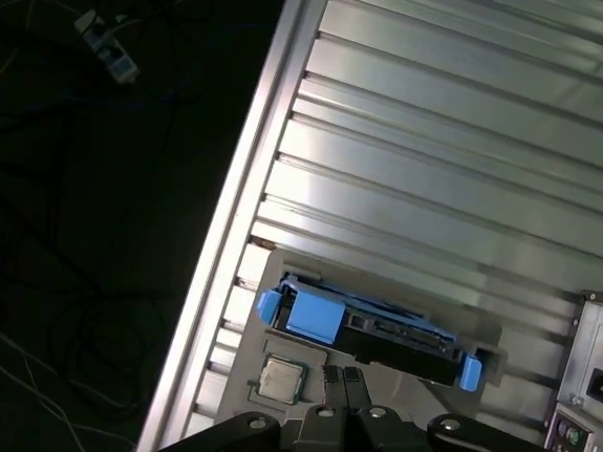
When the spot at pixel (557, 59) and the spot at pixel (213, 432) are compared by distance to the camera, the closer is the spot at pixel (213, 432).
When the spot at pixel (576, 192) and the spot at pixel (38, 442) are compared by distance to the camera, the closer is the spot at pixel (576, 192).
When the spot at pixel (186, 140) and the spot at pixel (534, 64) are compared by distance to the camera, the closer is the spot at pixel (534, 64).
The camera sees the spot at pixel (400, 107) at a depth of 15.0 inches.
